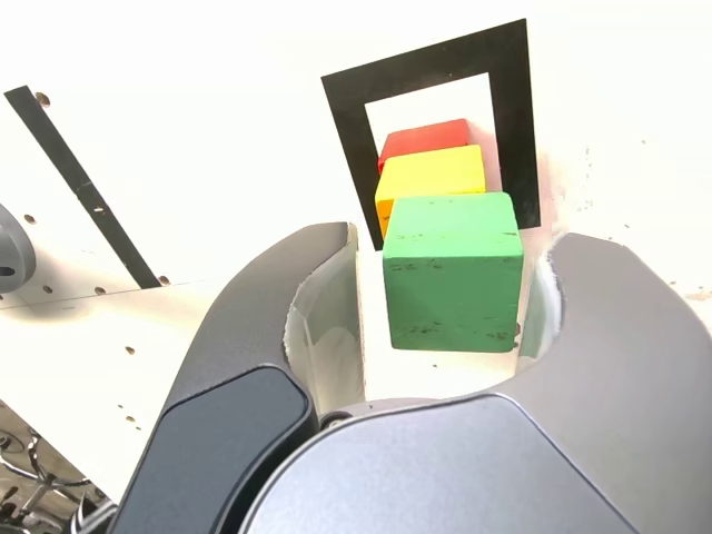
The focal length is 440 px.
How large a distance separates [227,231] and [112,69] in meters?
0.11

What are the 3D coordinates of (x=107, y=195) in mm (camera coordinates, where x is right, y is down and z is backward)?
(-163, -48, -286)

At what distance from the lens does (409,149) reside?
7.97 inches

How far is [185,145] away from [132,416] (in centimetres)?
33.0

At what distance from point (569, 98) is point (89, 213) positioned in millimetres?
302

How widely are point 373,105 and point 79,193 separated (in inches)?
8.18

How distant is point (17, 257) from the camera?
0.32m

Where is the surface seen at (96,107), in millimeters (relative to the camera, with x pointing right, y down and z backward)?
(-149, -93, -250)

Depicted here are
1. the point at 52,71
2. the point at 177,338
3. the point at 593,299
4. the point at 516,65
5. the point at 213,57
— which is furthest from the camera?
the point at 177,338

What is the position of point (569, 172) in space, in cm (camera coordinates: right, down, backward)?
(11.2, -4.9, -22.2)

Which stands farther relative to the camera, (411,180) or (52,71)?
(52,71)

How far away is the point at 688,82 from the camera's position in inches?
7.49

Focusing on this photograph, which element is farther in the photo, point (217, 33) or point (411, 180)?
point (217, 33)

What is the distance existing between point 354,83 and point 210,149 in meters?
0.09

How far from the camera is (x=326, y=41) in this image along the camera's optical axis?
20.8 cm

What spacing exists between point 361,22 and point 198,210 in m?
0.15

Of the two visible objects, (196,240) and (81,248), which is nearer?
(196,240)

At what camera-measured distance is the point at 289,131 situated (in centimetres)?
23.8

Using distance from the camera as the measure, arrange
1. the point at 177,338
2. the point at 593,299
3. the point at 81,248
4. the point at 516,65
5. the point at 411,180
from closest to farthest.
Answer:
the point at 593,299
the point at 411,180
the point at 516,65
the point at 81,248
the point at 177,338

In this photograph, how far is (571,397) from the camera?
0.196 feet

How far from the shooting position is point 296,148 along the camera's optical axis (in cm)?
24.3

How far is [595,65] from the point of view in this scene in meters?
0.19

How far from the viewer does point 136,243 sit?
0.31 metres
